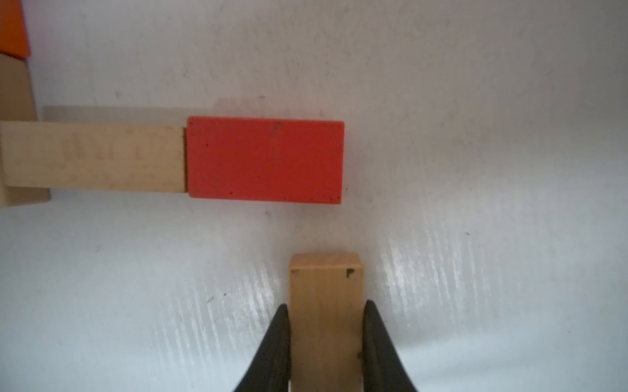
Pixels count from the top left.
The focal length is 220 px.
The sideways and vertical offset from the gripper's axis to the red block at column 252, row 158 is 2.7 centimetres left and 6.0 centimetres up.
To line the gripper up with the beige plank at column 325, row 308, it should move 0.3 centimetres right and 1.1 centimetres up.
Measured from the camera, the red block at column 252, row 158 is 8.9 centimetres away.
